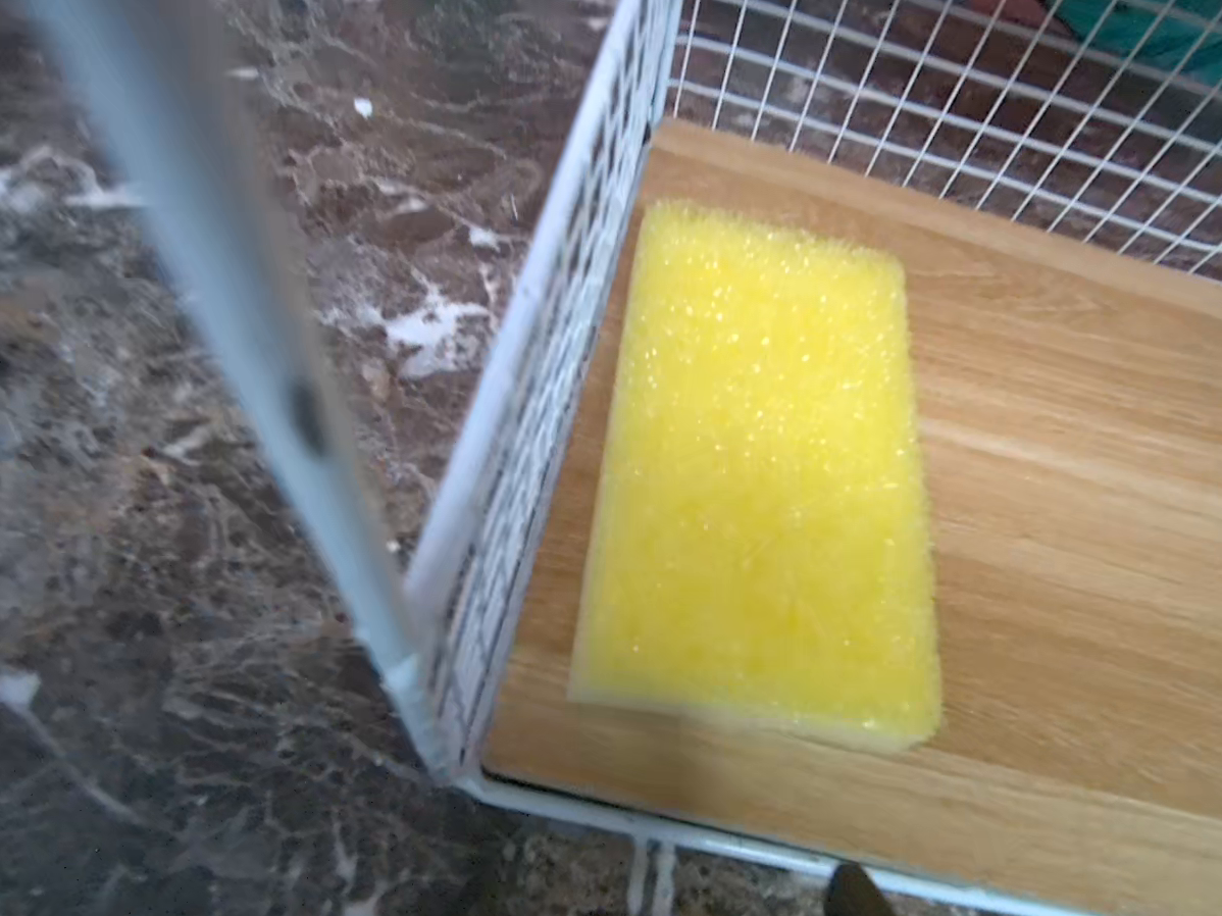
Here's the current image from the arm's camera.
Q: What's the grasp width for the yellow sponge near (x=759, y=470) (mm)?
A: Approximately 71 millimeters.
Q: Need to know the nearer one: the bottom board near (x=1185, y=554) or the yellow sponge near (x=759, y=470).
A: The closer one is the yellow sponge.
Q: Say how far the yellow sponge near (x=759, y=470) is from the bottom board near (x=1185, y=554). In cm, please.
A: Around 12.4 centimeters.
